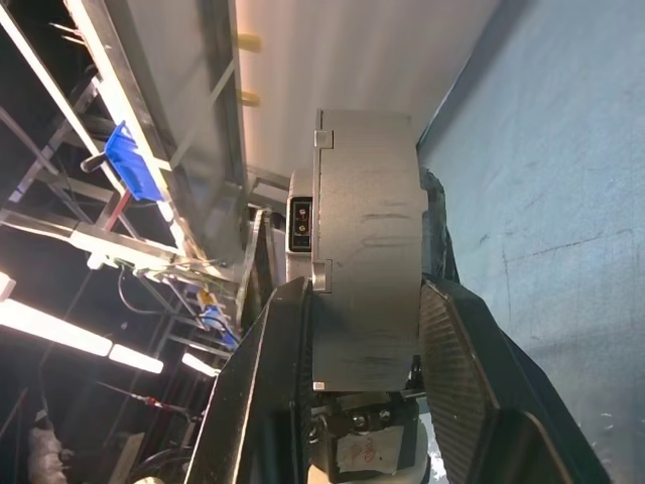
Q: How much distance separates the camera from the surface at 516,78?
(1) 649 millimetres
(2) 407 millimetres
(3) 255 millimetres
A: (2)
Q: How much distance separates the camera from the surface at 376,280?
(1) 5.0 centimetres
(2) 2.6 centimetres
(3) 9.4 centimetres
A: (3)
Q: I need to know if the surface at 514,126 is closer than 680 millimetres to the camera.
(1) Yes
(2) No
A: (1)
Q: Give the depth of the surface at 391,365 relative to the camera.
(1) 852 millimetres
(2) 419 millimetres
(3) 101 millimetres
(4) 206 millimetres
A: (3)
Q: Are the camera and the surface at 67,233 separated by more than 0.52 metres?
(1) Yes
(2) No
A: (1)
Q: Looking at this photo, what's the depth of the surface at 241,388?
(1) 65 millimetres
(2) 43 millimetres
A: (1)
